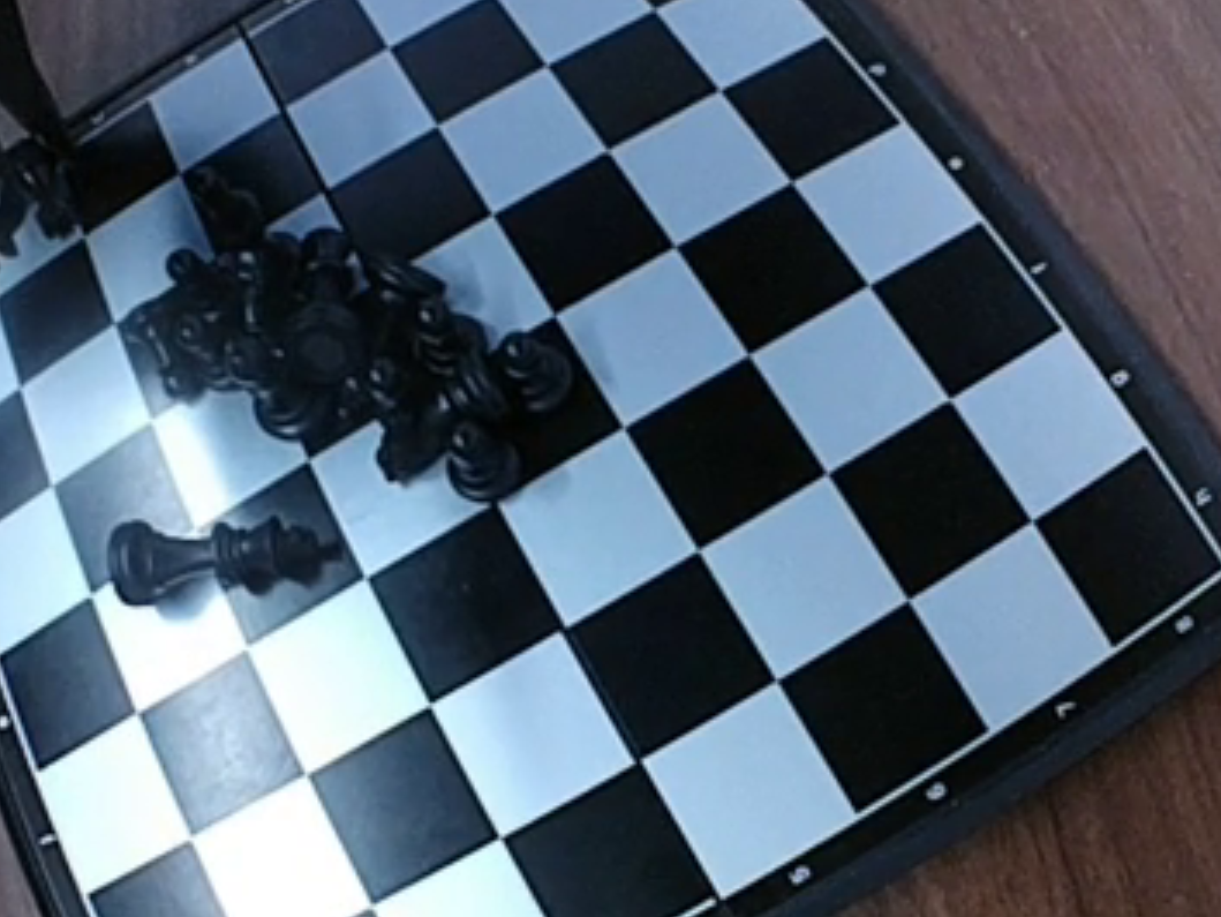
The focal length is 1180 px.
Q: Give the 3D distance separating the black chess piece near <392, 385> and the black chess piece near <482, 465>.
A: Best guess: 0.025 metres.
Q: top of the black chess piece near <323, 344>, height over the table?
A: It reaches 0.041 metres.
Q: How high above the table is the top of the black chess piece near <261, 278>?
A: Its top is 0.036 metres up.
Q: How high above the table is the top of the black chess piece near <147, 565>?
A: It reaches 0.035 metres.
